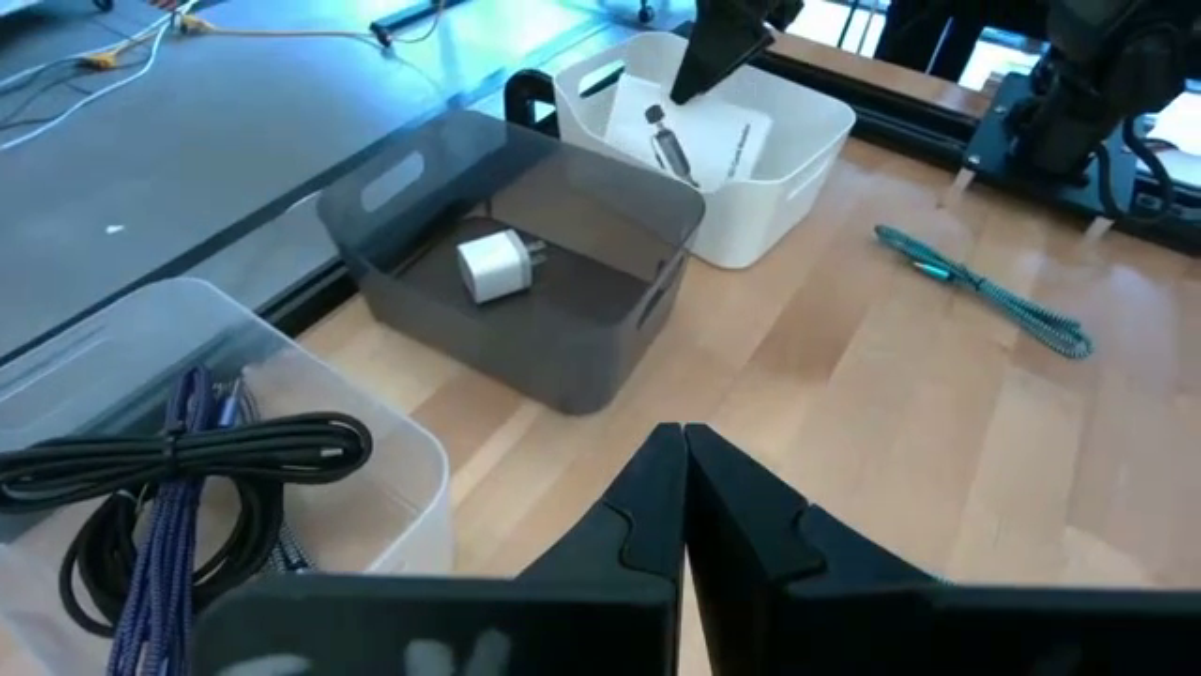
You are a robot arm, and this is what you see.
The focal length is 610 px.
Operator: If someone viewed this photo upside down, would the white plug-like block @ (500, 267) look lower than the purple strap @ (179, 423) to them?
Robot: Yes
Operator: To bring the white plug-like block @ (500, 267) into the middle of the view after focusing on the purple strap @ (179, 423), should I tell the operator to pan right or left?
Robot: Right
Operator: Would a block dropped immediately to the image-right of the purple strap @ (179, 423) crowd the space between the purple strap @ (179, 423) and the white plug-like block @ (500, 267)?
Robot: Yes
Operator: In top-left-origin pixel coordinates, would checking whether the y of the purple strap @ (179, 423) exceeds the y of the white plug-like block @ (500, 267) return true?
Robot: Yes
